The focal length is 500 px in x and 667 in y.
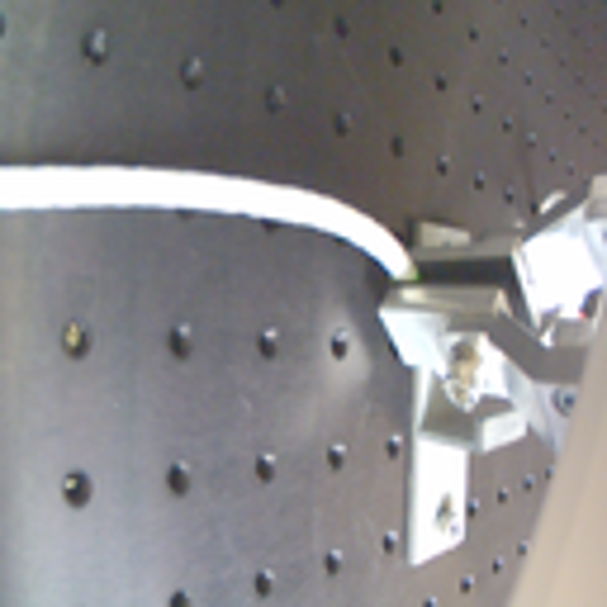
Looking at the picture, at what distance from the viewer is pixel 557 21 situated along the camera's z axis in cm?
25.2

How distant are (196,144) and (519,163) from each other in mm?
159

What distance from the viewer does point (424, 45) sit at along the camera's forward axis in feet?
0.562

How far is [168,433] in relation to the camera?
0.112 metres

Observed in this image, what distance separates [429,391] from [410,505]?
0.099 ft

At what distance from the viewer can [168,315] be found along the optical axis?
0.113 meters

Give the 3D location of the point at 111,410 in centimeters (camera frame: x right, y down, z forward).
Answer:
(-4.2, 1.8, 10.4)

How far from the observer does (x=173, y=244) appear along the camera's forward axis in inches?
4.46

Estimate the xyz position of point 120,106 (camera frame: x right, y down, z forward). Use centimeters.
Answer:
(-4.1, -3.4, 10.6)

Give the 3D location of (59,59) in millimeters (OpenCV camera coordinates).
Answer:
(-53, -40, 97)

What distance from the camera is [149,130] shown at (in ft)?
0.361

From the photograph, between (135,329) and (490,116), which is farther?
(490,116)

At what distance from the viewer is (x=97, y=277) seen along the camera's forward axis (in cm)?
10.3

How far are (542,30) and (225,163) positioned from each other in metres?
0.209

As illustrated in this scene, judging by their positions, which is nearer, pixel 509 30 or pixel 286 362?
pixel 286 362

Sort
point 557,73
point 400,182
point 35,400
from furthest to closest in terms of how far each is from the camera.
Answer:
point 557,73, point 400,182, point 35,400

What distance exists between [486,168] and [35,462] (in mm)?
180

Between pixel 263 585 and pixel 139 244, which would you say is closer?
pixel 139 244

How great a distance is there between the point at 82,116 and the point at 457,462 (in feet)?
0.494

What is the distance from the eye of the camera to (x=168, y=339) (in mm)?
113

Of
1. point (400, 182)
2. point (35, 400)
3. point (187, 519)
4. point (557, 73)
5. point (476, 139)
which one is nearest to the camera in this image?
point (35, 400)

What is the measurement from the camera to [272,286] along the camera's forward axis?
5.12 inches

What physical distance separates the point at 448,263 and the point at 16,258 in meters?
0.107
